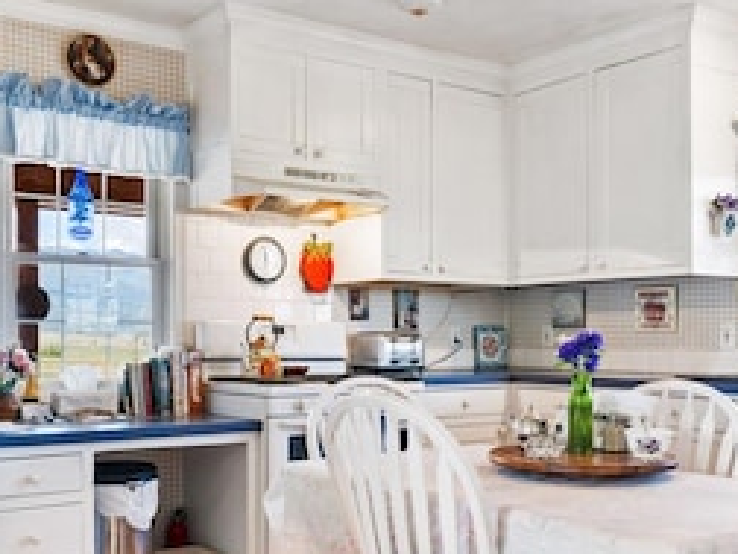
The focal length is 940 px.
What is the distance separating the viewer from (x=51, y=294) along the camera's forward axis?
3903 mm

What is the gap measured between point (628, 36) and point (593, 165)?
0.58 meters

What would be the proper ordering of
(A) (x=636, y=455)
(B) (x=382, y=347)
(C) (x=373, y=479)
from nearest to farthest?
1. (C) (x=373, y=479)
2. (A) (x=636, y=455)
3. (B) (x=382, y=347)

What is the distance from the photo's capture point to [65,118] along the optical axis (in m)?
3.87

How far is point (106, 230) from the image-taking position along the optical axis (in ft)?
13.4

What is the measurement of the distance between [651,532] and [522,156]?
340 cm

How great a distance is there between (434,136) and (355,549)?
9.10 feet

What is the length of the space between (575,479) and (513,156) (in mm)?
2970

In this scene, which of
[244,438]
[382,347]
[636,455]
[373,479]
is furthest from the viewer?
[382,347]

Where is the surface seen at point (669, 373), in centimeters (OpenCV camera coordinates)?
(140, 46, 449)

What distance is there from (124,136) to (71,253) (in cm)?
54

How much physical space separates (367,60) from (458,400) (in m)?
1.65

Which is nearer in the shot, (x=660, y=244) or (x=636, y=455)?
(x=636, y=455)

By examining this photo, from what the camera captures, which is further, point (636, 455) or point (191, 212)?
point (191, 212)

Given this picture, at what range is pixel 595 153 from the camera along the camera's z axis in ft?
15.0

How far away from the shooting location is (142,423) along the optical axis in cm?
359

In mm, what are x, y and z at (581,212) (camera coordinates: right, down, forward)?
(1003, -293, 4632)

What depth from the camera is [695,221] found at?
4.16m

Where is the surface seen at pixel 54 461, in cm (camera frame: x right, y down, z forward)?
(-111, 65, 321)

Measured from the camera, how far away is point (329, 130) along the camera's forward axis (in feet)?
14.3

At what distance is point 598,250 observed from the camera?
4.53 m

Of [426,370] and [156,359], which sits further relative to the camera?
[426,370]

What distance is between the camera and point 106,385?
3.95 m
